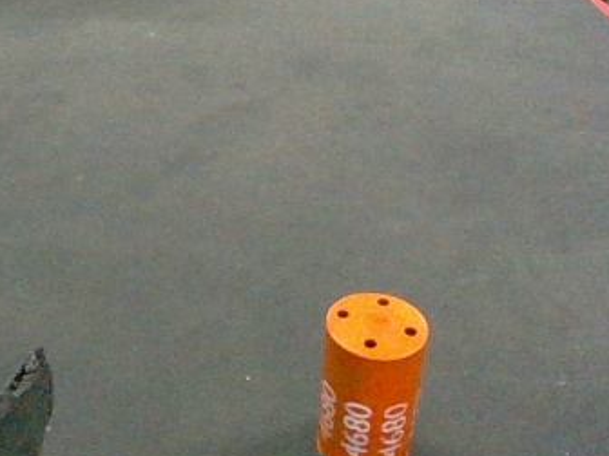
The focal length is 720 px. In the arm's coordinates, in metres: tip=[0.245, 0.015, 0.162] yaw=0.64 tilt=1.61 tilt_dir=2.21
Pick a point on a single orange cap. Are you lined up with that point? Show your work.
Single orange cap: pixel (372, 386)
Going straight down, the gripper lands: below the picture
Error right in the picture: about 0.038 m
Error up in the picture: about 0.158 m
Picture right, in the arm's axes = (cos(yaw), sin(yaw)) = (cos(0.64), sin(0.64)) = (0.802, 0.597)
Picture up, in the arm's axes = (-sin(yaw), cos(yaw)) = (-0.597, 0.802)
Move = error right * picture right + error up * picture up = 0.038 * (0.802, 0.597) + 0.158 * (-0.597, 0.802) = (-0.064, 0.149) m
New position = tip + move = (0.245, 0.015) + (-0.064, 0.149) = (0.181, 0.164) m
Length of the move = sqrt((-0.064)^2 + 0.149^2) = 0.162 m
Lined up (within 0.02 m)? 0.162 >= 0.02, so no
